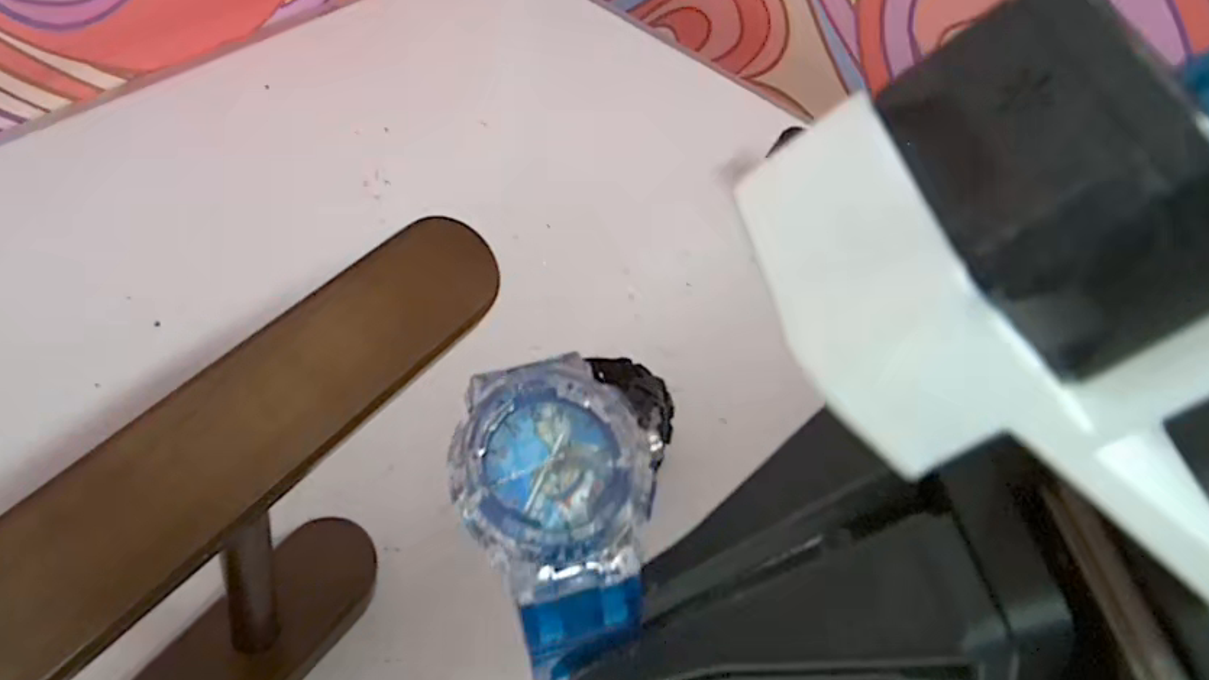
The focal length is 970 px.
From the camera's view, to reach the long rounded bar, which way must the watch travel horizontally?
Left.

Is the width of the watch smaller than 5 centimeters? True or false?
True.

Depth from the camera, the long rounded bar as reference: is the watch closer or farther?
Closer.

